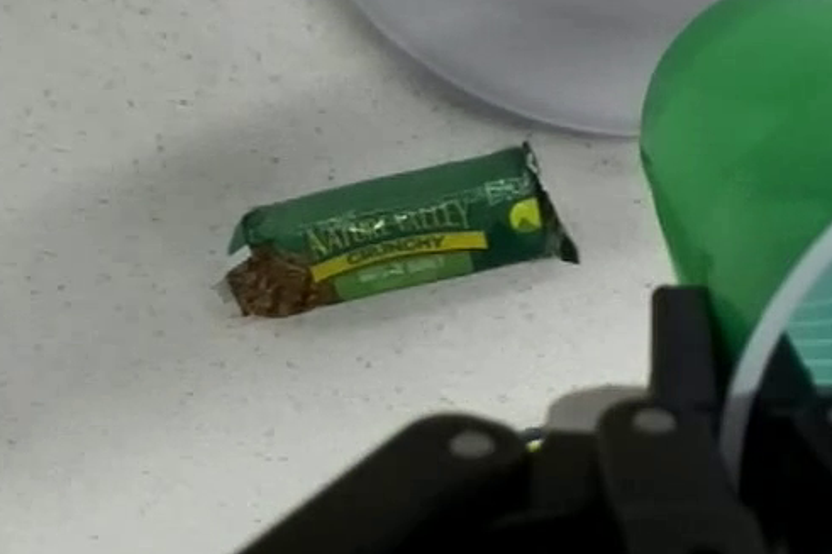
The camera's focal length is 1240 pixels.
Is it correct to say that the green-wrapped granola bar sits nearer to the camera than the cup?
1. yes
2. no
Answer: 2. no
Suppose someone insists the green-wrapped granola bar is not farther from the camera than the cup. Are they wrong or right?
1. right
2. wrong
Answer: 2. wrong
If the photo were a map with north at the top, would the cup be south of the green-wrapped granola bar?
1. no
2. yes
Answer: 1. no
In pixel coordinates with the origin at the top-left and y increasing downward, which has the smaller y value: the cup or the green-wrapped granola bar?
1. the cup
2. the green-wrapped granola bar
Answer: 1. the cup
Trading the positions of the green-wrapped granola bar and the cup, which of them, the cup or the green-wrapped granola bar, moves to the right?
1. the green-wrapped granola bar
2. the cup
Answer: 1. the green-wrapped granola bar
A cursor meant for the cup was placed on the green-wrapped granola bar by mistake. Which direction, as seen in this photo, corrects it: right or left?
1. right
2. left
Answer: 1. right
